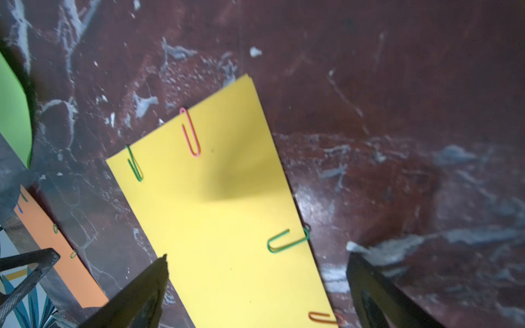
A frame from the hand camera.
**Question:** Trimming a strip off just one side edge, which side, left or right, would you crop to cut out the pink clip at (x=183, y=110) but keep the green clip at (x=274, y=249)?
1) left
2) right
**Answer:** 1

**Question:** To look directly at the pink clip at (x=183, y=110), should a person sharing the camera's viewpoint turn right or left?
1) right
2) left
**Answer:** 2

